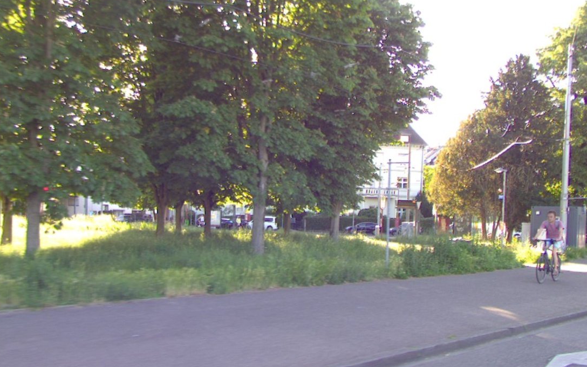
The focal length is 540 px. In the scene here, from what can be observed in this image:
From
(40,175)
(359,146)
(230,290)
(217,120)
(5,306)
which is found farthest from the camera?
(359,146)

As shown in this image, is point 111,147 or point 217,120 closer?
point 111,147

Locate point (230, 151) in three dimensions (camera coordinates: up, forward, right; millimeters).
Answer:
(1091, 19187, -2289)

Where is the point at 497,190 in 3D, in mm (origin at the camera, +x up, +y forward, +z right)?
(-521, 35447, 12820)

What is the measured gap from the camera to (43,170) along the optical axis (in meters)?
13.8

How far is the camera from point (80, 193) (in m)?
13.9

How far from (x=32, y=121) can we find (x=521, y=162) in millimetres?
29305

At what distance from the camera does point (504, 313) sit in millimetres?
9256

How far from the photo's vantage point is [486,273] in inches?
618

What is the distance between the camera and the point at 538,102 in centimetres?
3462

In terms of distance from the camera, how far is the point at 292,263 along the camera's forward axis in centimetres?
1170

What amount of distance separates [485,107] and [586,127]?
5.91m

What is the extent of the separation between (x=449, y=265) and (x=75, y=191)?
1071cm

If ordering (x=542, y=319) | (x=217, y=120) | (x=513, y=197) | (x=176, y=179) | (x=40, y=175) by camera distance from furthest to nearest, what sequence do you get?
(x=513, y=197)
(x=176, y=179)
(x=217, y=120)
(x=40, y=175)
(x=542, y=319)

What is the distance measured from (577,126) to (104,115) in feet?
96.5

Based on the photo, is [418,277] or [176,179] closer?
[418,277]

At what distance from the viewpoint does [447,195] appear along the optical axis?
37.6 meters

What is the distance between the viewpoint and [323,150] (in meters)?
21.7

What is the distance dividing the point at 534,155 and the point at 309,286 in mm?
26566

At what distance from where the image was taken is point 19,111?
13.1 metres

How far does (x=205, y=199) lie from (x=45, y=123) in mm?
19651

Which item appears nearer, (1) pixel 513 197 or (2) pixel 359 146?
(2) pixel 359 146

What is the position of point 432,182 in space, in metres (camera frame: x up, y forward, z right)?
(-0.04, 38.72, 9.67)
